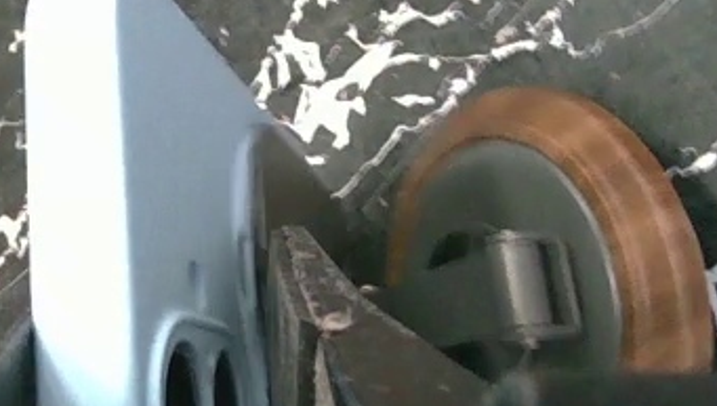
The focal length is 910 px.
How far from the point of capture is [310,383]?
0.097 meters

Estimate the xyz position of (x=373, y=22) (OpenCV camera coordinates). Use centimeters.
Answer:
(0.4, -5.2, 26.2)

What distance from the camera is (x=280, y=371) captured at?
122 millimetres

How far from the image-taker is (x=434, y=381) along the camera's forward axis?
0.085 meters

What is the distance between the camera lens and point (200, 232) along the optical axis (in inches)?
4.86

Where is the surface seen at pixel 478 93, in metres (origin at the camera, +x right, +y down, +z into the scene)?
(0.030, -0.028, 0.240)

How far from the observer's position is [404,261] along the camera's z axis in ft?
0.701

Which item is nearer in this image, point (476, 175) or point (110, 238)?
point (110, 238)

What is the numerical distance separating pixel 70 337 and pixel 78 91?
2.9 cm

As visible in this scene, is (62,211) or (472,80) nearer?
(62,211)

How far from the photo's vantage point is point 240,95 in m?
0.152

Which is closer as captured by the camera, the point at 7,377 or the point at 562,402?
the point at 562,402

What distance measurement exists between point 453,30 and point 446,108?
21 millimetres

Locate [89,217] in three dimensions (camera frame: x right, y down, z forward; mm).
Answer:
(-31, 2, 102)

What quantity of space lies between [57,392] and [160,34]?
50 millimetres

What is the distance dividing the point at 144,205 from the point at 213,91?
3.5 cm

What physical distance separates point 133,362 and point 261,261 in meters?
0.047

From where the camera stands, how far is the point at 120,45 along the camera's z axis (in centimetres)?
10.8

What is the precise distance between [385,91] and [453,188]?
0.204ft

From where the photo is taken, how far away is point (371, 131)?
0.259 m

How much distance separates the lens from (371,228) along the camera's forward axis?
256mm

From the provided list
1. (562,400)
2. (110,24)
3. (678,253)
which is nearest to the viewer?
(562,400)

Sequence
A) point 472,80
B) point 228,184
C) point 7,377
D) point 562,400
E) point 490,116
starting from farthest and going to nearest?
point 472,80 → point 490,116 → point 228,184 → point 7,377 → point 562,400
